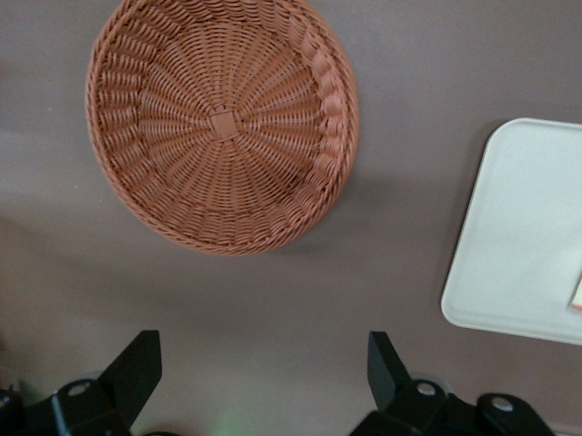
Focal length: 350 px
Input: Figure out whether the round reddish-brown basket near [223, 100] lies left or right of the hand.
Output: It's left for the round reddish-brown basket near [223, 100].
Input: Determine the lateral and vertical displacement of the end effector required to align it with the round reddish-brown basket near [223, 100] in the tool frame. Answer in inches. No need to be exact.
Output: It's 3 in left and 6 in up.
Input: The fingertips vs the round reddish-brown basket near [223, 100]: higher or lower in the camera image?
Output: The fingertips are lower in the camera image.
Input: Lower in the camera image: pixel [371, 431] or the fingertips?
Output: Pixel [371, 431] is lower in the camera image.
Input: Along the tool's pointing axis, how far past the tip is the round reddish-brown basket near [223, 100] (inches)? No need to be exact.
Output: 11 in.
